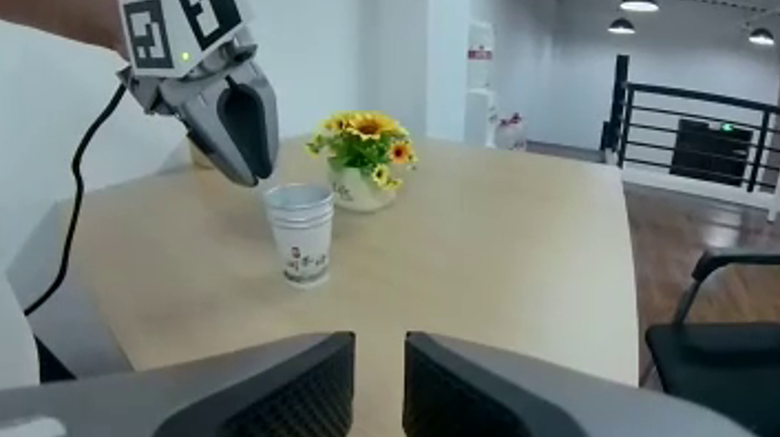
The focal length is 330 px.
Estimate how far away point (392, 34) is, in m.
1.343
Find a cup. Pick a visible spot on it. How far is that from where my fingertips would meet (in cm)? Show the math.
Where the fingertips would meet: pixel (359, 332), depth ≈ 10.7 cm
Cup: pixel (301, 230), depth ≈ 34.0 cm
Ahead = object depth - fingertip depth = 34.0 - 10.7 = 23.3 cm
Right of the fingertips ≈ -7.5 cm
Down from the fingertips ≈ 0.5 cm
Distance = √(ahead² + right² + down²) = √(23.3² + (-7.5)² + 0.5²) = 24.5 cm
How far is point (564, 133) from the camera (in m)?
4.756
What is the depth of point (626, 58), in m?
3.148
